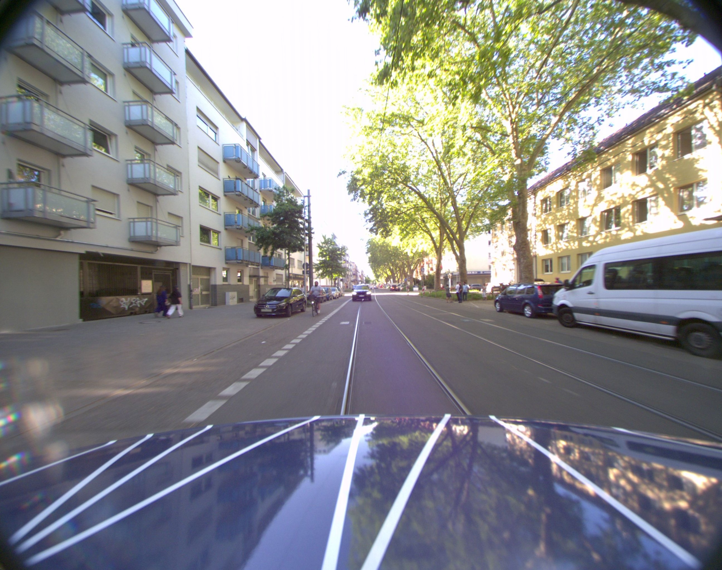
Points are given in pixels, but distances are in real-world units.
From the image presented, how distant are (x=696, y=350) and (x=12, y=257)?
19.0 m

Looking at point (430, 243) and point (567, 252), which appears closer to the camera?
point (567, 252)

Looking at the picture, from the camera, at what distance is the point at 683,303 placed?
534cm

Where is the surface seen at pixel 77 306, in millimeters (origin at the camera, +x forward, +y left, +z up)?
(10287, 11557, -755)

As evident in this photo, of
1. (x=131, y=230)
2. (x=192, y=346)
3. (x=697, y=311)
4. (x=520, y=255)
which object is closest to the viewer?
(x=697, y=311)

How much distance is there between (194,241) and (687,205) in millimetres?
32398

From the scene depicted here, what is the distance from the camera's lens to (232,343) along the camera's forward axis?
780 centimetres

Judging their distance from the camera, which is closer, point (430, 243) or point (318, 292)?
point (318, 292)

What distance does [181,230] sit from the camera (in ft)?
51.4

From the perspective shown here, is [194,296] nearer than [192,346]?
No

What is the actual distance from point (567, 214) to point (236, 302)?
33.2 m

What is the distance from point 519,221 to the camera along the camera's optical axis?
1557 cm

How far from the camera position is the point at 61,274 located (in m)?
9.76

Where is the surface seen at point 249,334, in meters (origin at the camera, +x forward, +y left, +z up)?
(9.15, 4.08, -1.70)

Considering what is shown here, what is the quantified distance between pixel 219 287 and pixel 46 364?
47.7ft

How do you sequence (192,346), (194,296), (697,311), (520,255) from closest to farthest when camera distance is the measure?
(697,311) → (192,346) → (520,255) → (194,296)

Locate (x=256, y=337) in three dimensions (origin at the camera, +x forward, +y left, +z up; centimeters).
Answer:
(886, 369, -172)

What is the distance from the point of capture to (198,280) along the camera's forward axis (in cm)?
1790

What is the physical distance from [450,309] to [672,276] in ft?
36.7

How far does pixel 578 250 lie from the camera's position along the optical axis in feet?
81.0

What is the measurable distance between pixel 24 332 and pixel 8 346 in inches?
85.6

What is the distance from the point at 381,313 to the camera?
15351mm

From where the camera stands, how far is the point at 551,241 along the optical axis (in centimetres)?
2902
